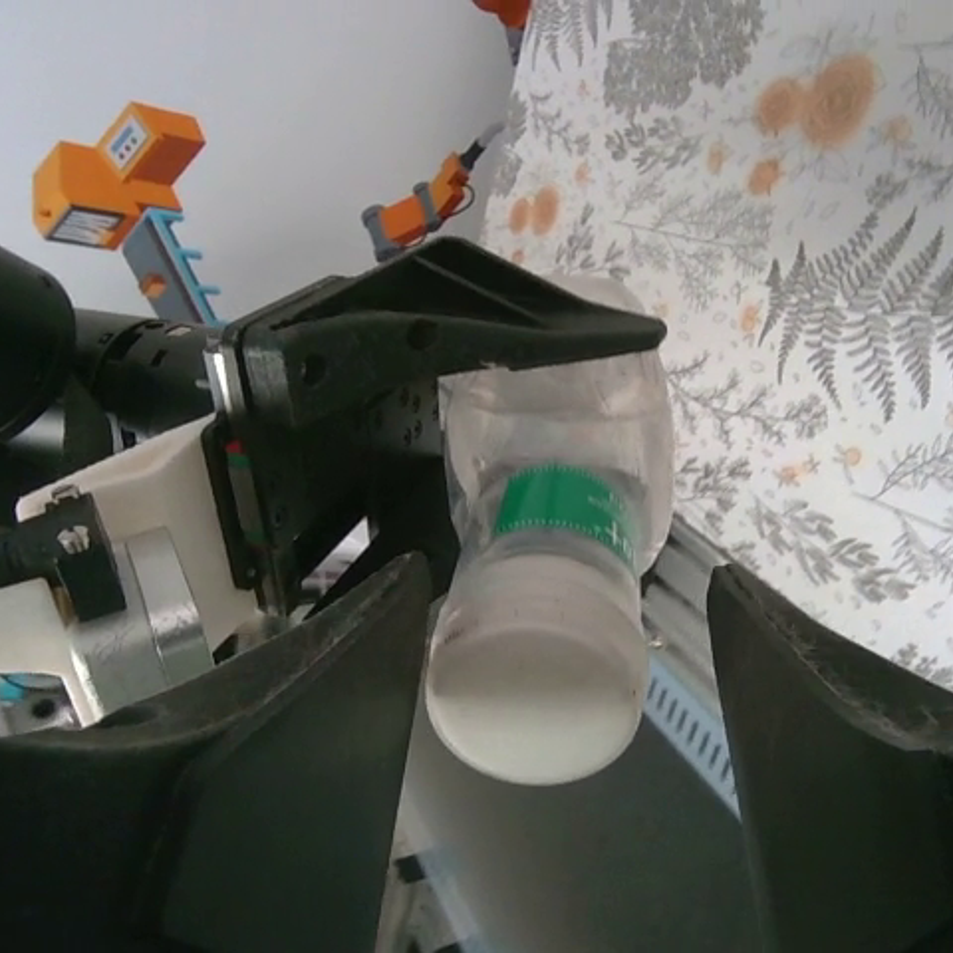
1. In image coordinates where y increases downward, which object has the smaller y value: the bottle at pixel (x=556, y=451) or the white cap at pixel (x=539, y=654)?
the bottle
2. Suppose a depth-based mist overlay is applied to the picture. Which of the bottle at pixel (x=556, y=451) or the white cap at pixel (x=539, y=654) would be hidden less by the mist?
the white cap
